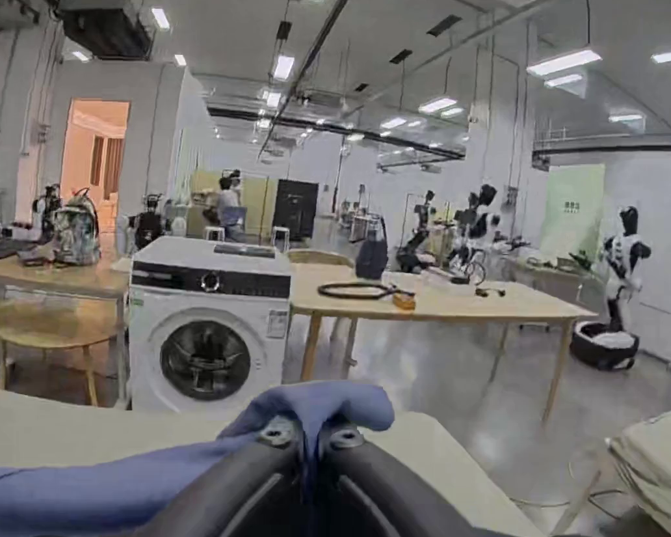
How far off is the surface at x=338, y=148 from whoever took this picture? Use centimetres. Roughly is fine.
Around 813 cm
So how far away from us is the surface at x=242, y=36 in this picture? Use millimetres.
Around 7518 mm
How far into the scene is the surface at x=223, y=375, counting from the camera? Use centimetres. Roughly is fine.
Around 140 cm
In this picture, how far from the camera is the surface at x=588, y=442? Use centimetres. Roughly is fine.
Around 187 cm
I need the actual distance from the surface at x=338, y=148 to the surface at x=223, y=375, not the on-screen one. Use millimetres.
Around 7456 mm
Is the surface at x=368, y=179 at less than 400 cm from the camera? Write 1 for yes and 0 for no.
0
